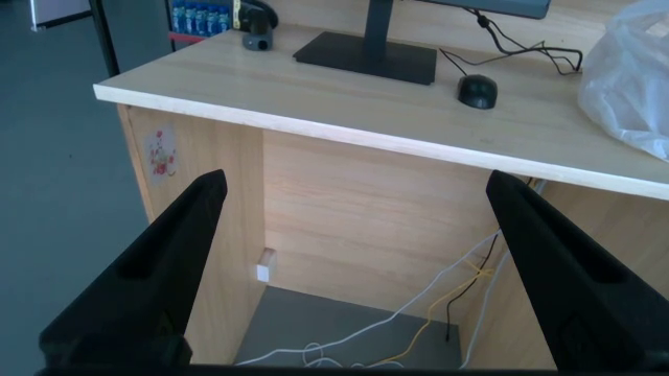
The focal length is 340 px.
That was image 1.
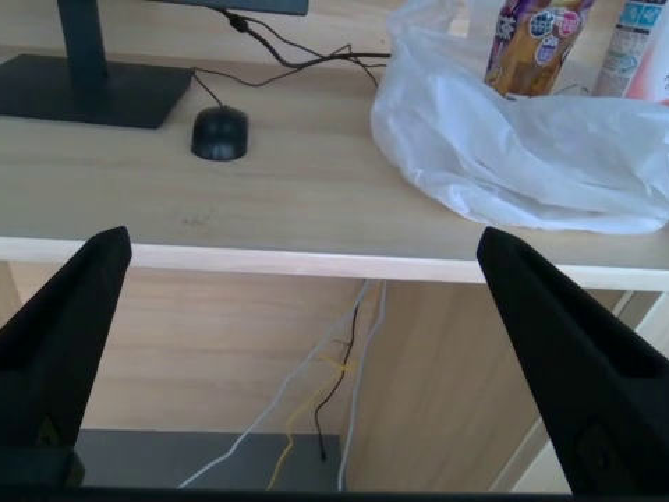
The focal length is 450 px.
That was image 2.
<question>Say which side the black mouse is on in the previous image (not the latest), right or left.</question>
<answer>Right.</answer>
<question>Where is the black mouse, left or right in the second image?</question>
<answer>Left.</answer>
